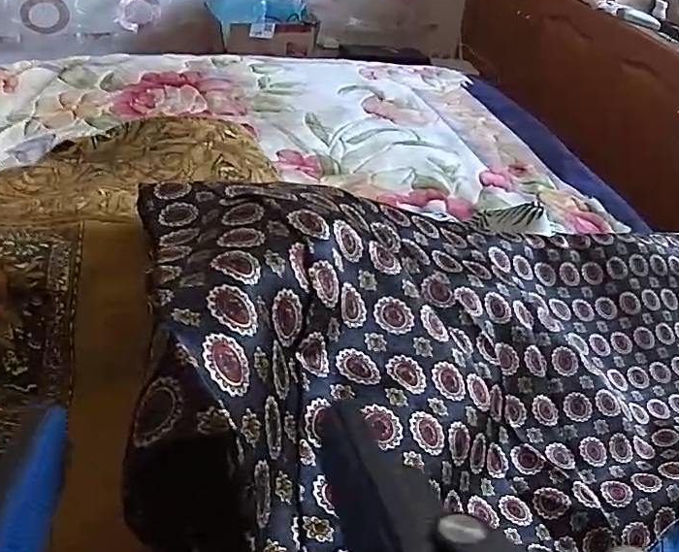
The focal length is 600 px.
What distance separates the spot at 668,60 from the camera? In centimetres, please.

141.4cm

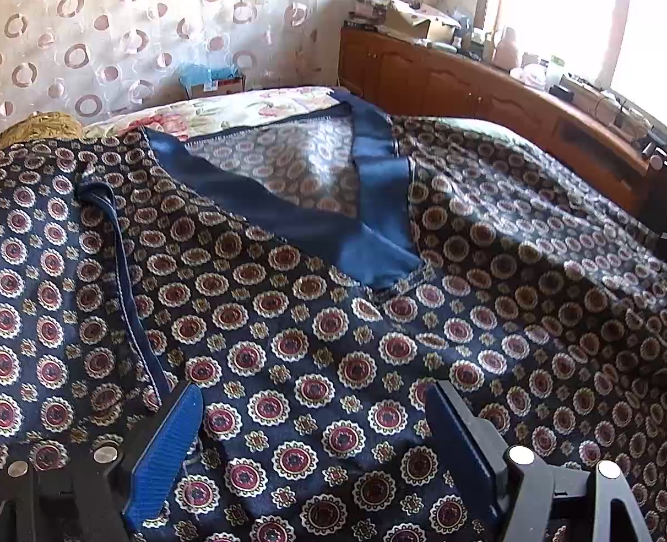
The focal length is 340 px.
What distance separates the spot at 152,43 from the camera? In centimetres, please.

132.6cm

